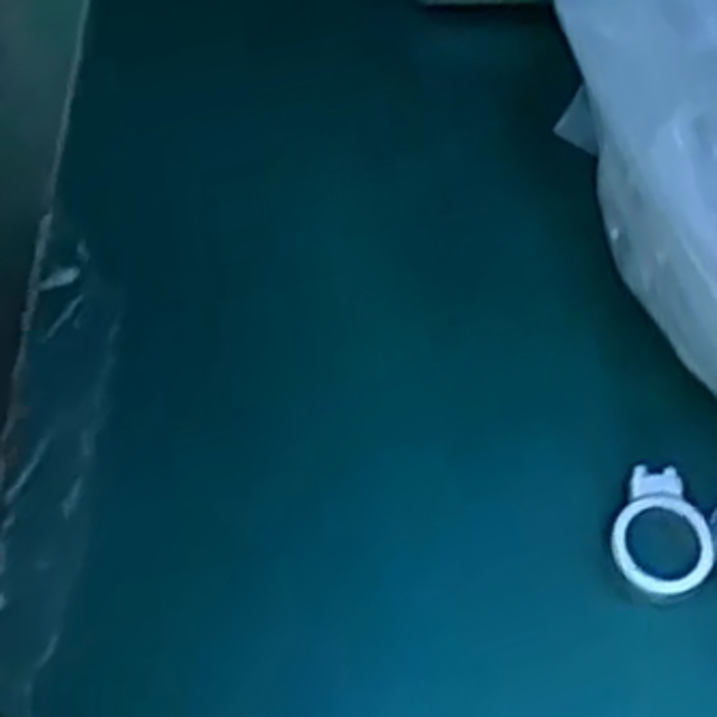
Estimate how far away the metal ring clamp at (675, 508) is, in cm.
33.7
